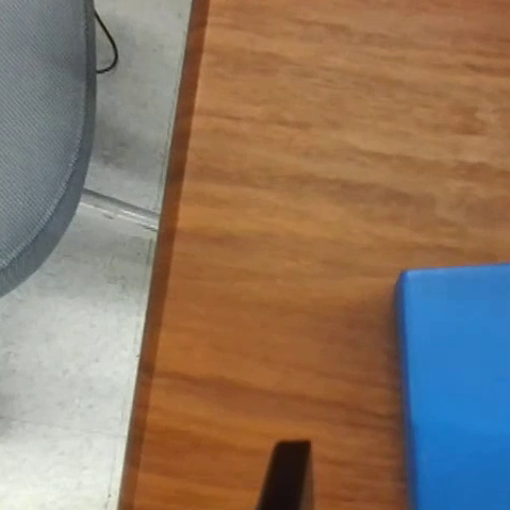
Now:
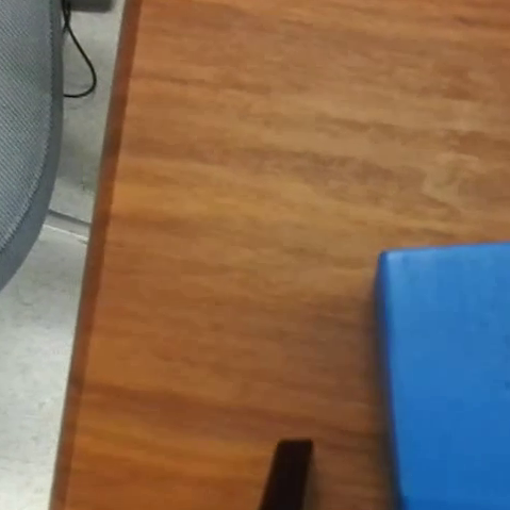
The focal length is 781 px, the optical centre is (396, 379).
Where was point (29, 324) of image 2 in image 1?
[53, 294]
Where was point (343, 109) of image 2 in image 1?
[370, 142]
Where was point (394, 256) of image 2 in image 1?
[411, 273]
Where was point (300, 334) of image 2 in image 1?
[332, 331]
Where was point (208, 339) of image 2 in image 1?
[256, 334]
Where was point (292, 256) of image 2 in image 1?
[326, 266]
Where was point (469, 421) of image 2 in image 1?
[470, 408]
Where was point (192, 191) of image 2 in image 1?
[243, 210]
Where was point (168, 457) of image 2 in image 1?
[223, 431]
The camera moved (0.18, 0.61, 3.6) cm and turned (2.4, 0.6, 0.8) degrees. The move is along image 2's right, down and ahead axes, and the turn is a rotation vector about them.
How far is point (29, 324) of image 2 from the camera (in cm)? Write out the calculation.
Same point in image 1: (53, 294)
Lens distortion: small
Corrected for the turn = (53, 294) rotated by (-2.4, -0.6, -0.8) degrees = (44, 332)
Parallax in x = 44 - 29 = 15 px
Pixels from centre = 44 - 396 = -352 px
Depth = (focal length * move right - pixels from centre * move ahead) / parallax = (781 * 0.18 - (-352) * 3.6) / 15 = (140.58 - (-1267.2)) / 15 = 1407.78 / 15 = 93.9 cm
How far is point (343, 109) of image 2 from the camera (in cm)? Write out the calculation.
Same point in image 1: (370, 142)
Lens distortion: small
Corrected for the turn = (370, 142) rotated by (-2.4, -0.6, -0.8) degrees = (359, 178)
Parallax in y = 178 - 109 = 69 px
Pixels from centre = 178 - 379 = -201 px
Depth = (focal length * move down - pixels from centre * move ahead) / parallax = (781 * 0.61 - (-201) * 3.6) / 69 = (476.41 - (-723.6)) / 69 = 1200.01 / 69 = 17.4 cm
